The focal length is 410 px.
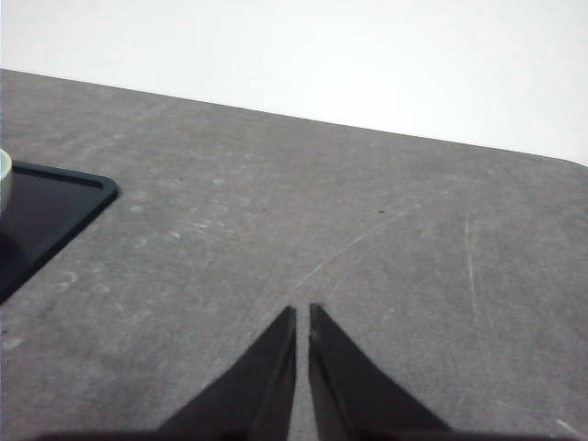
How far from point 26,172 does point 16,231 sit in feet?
0.359

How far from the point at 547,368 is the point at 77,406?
11.93 inches

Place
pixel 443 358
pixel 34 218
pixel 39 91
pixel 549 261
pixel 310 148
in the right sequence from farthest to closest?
pixel 39 91 > pixel 310 148 > pixel 549 261 > pixel 34 218 > pixel 443 358

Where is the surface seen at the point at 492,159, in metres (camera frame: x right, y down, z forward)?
(0.305, -0.096, 0.667)

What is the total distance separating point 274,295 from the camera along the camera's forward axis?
32.2 cm

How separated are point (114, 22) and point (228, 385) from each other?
0.729 m

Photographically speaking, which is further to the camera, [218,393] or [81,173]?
[81,173]

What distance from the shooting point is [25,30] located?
67.6 cm

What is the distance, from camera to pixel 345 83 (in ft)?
2.213

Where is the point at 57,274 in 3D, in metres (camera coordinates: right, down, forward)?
(-0.180, 0.041, 0.309)

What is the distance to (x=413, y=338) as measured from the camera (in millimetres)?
303

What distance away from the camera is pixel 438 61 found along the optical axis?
645 millimetres

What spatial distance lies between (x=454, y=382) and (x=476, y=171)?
413 mm

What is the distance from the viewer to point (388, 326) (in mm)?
310

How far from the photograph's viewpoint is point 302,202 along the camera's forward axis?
45.6cm

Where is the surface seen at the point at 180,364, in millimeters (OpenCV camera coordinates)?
(-75, 89, 257)

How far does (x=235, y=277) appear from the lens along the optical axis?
13.16 inches

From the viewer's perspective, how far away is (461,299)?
34.9 centimetres

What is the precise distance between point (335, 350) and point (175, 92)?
695 mm

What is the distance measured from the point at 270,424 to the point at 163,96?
71.7 cm

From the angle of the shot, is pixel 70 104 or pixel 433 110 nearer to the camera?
pixel 70 104

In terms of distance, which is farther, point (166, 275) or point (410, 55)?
point (410, 55)

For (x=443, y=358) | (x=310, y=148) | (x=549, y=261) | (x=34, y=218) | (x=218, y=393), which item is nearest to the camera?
(x=218, y=393)
